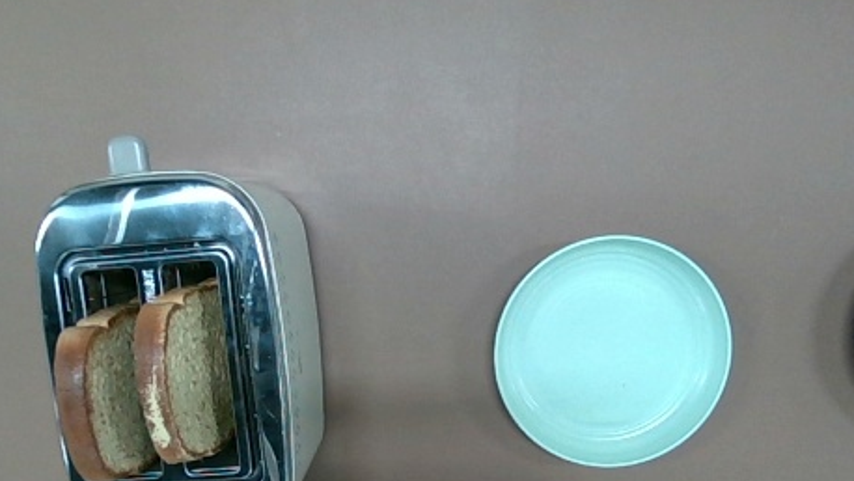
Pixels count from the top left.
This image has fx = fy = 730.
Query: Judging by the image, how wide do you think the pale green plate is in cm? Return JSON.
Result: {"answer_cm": 20.0}
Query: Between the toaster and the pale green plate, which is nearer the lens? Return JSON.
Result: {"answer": "toaster"}
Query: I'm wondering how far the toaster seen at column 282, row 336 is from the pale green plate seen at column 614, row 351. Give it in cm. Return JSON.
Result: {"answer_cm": 30.7}
